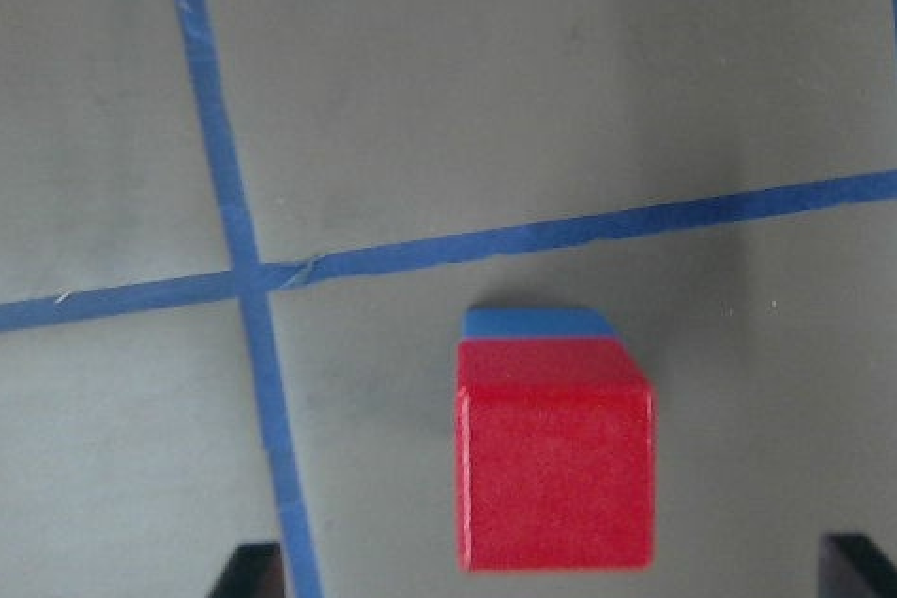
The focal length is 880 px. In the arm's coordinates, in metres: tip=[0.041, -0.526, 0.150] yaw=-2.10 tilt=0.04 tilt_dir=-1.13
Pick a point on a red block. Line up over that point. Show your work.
Red block: pixel (555, 411)
Where the gripper would land: (525, 462)
Offset right in the picture ~ 0.007 m
Offset up in the picture ~ 0.012 m
Picture right, in the arm's axes = (cos(yaw), sin(yaw)) = (cos(-2.10), sin(-2.10)) = (-0.505, -0.863)
Picture up, in the arm's axes = (-sin(yaw), cos(yaw)) = (0.863, -0.505)
Move = offset right * picture right + offset up * picture up = 0.007 * (-0.505, -0.863) + 0.012 * (0.863, -0.505) = (0.007, -0.012) m
Goal = tip + move = (0.041, -0.526) + (0.007, -0.012) = (0.048, -0.538) m
Length of the move = sqrt(0.007**2 + (-0.012)**2) = 0.014 m
Lined up already (within 0.02 m)? 0.014 < 0.02, so yes
